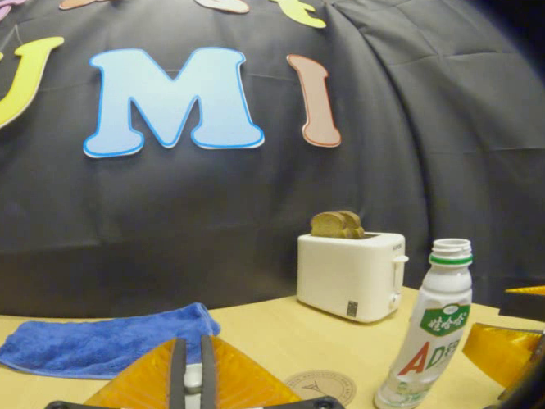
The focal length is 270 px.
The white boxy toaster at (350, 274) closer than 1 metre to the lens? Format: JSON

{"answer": true}

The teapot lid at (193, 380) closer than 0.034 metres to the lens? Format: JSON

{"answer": false}

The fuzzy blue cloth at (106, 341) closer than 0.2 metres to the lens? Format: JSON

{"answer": false}

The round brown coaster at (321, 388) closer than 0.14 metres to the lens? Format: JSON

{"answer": false}

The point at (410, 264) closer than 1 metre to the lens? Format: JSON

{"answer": true}

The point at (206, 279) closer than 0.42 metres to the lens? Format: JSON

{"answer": false}

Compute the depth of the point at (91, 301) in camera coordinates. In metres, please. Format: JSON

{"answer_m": 0.460}

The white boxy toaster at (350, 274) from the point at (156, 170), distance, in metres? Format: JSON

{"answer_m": 0.472}

